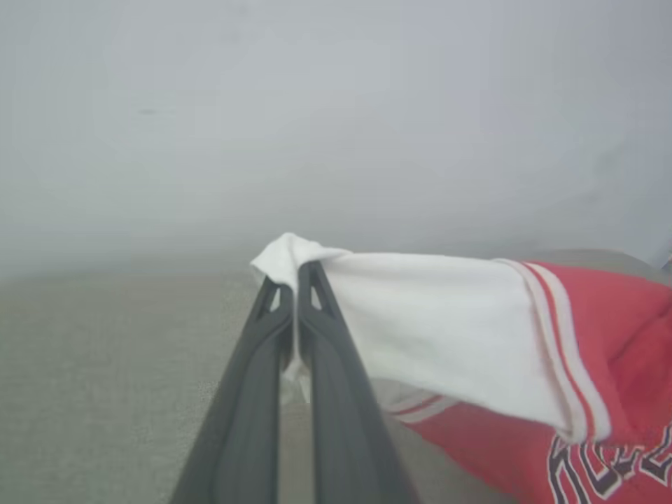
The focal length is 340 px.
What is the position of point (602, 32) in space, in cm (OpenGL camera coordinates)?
(38.8, 32.0, -49.6)

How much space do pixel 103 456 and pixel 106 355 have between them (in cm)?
9.5

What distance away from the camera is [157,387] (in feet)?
0.96

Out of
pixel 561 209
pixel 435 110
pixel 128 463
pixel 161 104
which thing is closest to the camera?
pixel 128 463

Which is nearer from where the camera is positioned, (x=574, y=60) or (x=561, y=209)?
(x=574, y=60)

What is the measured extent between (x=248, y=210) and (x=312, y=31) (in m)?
0.27

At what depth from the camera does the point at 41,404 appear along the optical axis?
0.26 meters

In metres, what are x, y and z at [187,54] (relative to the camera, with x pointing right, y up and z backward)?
(-0.181, 0.241, -0.391)

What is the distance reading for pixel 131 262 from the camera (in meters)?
0.56

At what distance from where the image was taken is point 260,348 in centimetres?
7.2

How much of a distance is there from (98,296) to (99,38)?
0.30 m

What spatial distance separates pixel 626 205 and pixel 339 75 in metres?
0.69

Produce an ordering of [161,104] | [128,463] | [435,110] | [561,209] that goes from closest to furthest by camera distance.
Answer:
[128,463] < [161,104] < [435,110] < [561,209]

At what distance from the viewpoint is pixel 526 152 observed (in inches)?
23.72

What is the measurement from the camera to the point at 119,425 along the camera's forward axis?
0.867 ft

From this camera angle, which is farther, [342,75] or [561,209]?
[561,209]

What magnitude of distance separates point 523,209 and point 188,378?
0.66 m

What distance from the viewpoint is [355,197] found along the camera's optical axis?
582 millimetres

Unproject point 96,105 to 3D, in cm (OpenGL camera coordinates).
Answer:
(-30.6, 18.8, -40.0)

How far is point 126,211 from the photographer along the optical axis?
0.50 meters

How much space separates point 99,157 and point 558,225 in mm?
851

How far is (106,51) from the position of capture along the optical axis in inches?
14.46

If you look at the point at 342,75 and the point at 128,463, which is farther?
the point at 342,75
